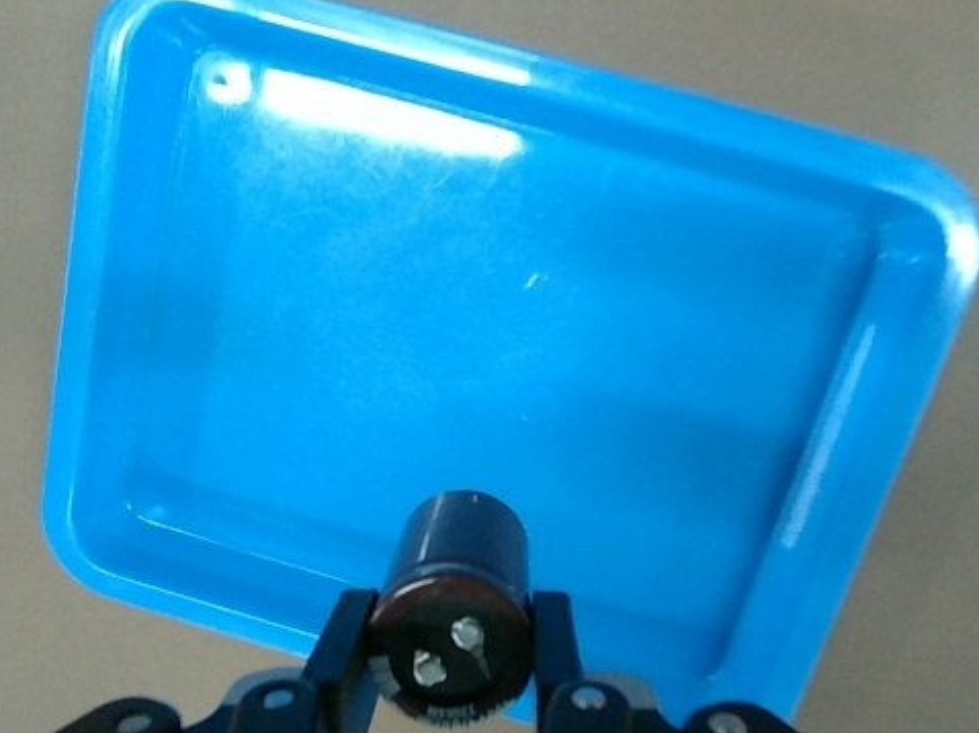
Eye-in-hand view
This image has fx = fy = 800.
<question>Measure the tiny black cylindrical capacitor located at (451,607) for me, longest side. (Unit: cm) Digits only.</question>
<answer>5.2</answer>
<question>Before I do anything, I need to know how wide the tiny black cylindrical capacitor located at (451,607) is. (Unit: cm) Digits only.</question>
<answer>2.8</answer>
